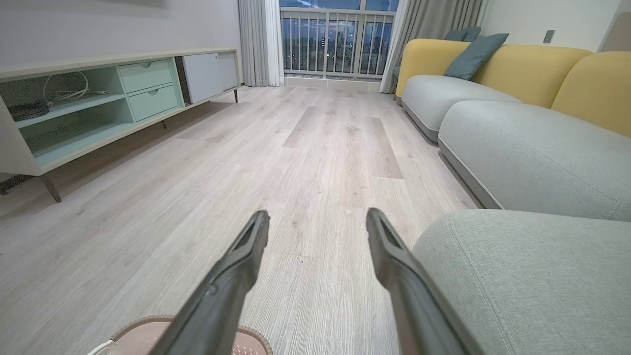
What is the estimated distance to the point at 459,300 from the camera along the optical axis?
0.333m

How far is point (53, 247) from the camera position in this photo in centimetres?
81.2

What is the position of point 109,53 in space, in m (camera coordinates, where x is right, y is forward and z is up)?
(-1.275, 1.477, 0.779)

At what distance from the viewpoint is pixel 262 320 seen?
62.9cm

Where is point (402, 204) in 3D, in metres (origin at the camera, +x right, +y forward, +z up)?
(0.392, 1.112, -0.119)

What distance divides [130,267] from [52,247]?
0.336 meters

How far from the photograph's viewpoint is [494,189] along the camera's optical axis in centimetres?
96.4

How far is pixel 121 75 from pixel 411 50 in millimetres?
2624

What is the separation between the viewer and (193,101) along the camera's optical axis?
73.17 inches

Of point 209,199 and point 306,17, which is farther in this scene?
point 306,17

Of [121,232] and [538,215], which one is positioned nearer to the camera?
[538,215]

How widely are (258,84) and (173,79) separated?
7.062ft

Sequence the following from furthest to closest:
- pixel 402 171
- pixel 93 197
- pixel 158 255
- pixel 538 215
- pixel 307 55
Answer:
pixel 307 55 → pixel 402 171 → pixel 93 197 → pixel 158 255 → pixel 538 215

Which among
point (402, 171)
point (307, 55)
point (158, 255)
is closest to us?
point (158, 255)

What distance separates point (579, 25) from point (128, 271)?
9.817 ft

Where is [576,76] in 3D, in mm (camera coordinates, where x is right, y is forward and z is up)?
(1437, 1292, 565)

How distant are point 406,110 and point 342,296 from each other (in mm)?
2229

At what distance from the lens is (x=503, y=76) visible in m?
1.921

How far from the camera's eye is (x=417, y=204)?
111.5cm

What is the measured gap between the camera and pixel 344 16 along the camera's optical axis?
3595mm

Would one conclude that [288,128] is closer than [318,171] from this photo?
No

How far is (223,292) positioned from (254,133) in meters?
1.881

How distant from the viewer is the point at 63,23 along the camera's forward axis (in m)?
1.184
